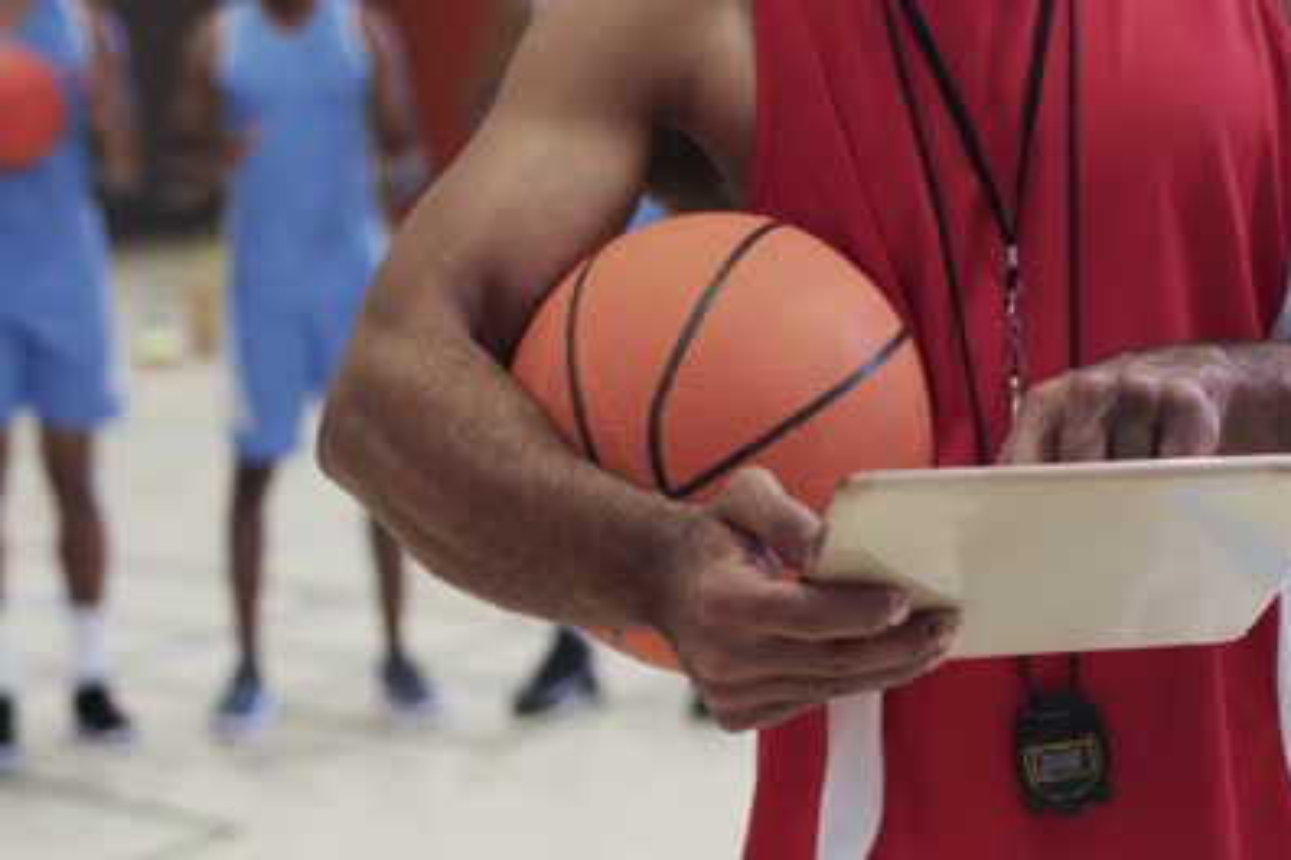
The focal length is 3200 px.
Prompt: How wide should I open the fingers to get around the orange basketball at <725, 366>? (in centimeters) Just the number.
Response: 22.8

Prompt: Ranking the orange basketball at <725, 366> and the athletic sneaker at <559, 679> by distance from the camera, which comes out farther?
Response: athletic sneaker

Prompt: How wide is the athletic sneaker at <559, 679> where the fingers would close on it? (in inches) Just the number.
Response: 4.0

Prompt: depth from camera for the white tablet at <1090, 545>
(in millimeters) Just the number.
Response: 1578

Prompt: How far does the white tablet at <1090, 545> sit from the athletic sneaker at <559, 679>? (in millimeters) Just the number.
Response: 3462

